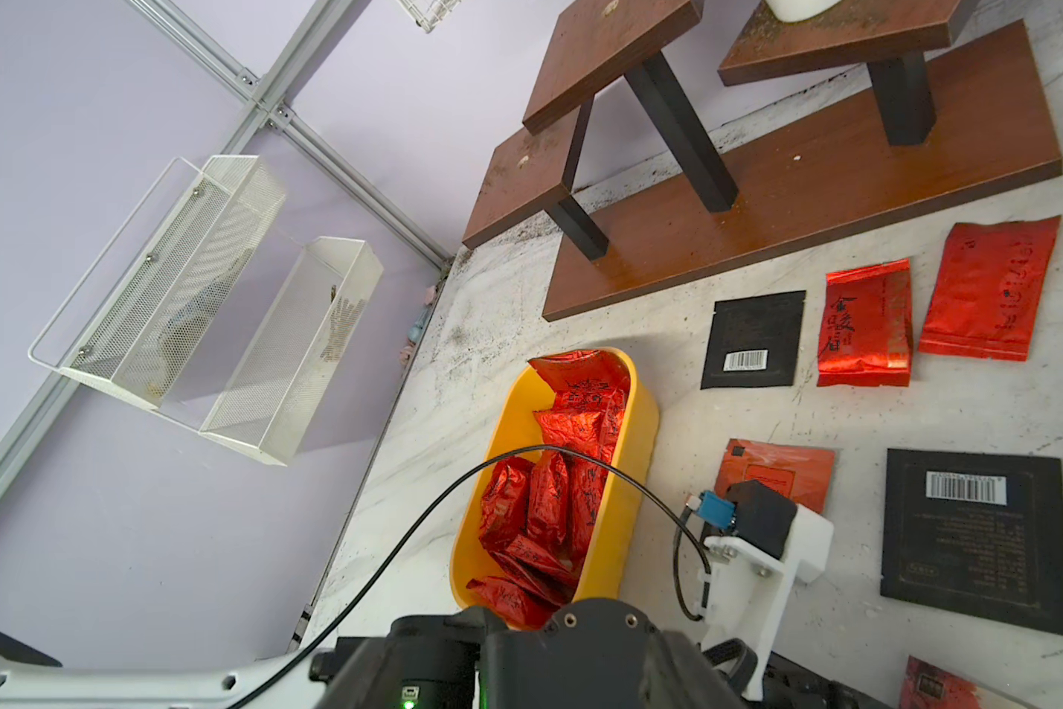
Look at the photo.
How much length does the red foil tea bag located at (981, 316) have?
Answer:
9.3 centimetres
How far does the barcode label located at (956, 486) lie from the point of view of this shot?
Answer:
29.9 centimetres
